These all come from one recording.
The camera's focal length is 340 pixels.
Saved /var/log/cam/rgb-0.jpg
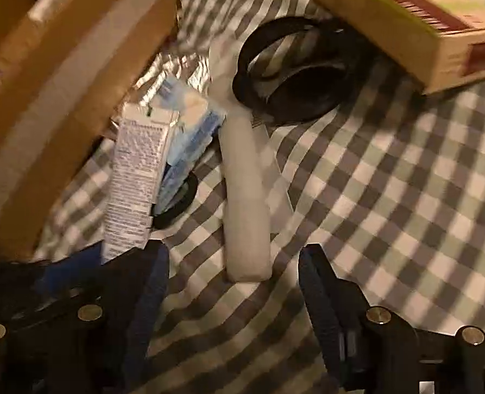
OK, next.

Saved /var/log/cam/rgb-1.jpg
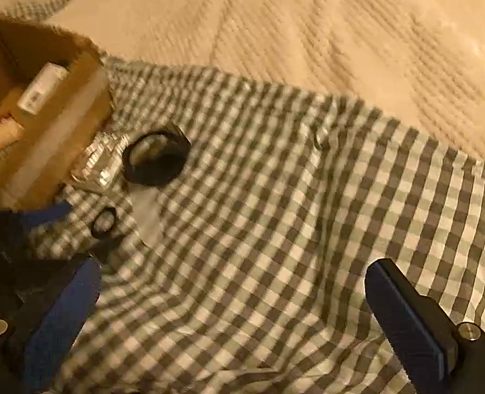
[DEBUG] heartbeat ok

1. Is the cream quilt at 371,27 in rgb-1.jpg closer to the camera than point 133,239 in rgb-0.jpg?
no
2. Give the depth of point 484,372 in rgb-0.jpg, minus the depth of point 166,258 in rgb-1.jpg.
-23.4 cm
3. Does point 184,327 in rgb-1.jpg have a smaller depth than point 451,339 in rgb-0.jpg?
no
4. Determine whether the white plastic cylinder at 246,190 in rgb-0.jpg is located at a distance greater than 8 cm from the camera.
yes
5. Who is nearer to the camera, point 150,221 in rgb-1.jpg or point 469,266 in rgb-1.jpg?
point 469,266 in rgb-1.jpg
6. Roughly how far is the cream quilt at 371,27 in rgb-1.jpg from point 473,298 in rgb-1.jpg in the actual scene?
around 30.9 cm
